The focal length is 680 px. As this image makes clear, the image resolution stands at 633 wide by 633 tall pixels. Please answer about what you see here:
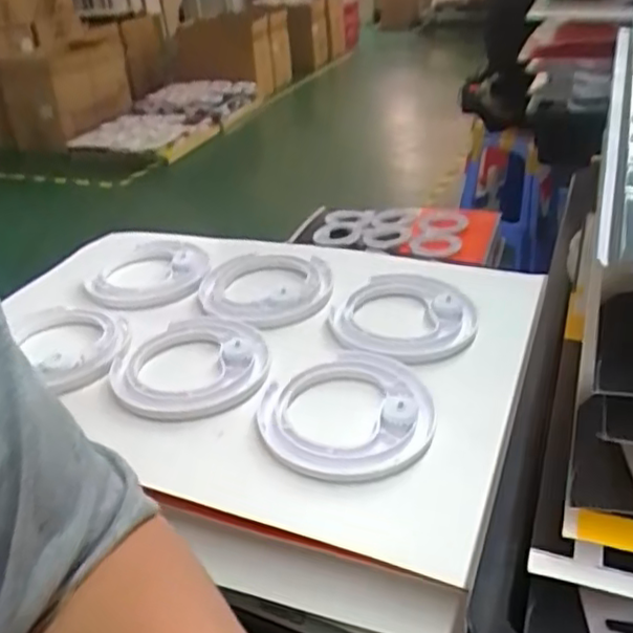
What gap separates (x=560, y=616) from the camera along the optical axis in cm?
25.6

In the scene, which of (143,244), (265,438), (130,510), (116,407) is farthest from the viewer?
(143,244)

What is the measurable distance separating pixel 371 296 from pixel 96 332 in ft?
0.865

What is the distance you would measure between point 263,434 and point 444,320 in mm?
206

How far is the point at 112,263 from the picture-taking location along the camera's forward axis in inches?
30.04

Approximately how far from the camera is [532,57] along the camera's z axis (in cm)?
81.4

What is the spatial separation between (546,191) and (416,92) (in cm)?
105.5

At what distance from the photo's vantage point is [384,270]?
26.83 inches

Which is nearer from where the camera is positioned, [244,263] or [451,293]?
[451,293]

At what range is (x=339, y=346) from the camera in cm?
58.3

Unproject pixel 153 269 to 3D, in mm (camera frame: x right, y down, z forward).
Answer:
(-176, -50, 731)

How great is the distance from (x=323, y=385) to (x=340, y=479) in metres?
0.100

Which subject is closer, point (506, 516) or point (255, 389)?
point (506, 516)

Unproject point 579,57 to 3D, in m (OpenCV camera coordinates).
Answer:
(0.289, -0.286, 0.747)

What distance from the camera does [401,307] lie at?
0.641m

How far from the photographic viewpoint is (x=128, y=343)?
24.57 inches

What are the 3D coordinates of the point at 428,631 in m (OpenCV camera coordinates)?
(0.070, 0.199, 0.428)

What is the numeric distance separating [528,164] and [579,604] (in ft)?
5.599

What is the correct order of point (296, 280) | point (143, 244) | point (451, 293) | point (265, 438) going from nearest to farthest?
point (265, 438) → point (451, 293) → point (296, 280) → point (143, 244)

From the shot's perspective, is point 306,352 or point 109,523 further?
point 306,352

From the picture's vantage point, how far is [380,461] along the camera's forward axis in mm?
472

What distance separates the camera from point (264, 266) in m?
0.726

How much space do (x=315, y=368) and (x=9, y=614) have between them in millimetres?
318
